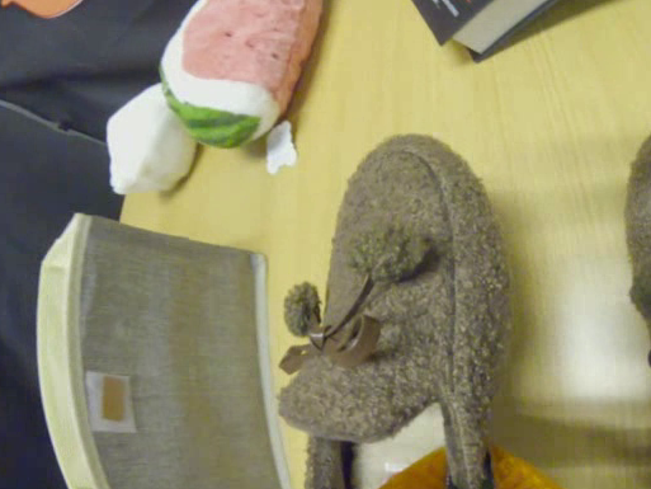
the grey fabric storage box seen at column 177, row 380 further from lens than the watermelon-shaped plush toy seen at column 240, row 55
nope

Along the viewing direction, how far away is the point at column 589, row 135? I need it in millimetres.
Close to 202 millimetres.

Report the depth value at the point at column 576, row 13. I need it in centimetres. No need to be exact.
Roughly 23 centimetres.

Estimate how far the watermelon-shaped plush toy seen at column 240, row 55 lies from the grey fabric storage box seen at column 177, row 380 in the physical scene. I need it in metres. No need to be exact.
Somewhere around 0.31 metres.

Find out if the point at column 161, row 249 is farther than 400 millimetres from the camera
nope

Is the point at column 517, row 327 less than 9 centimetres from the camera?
nope

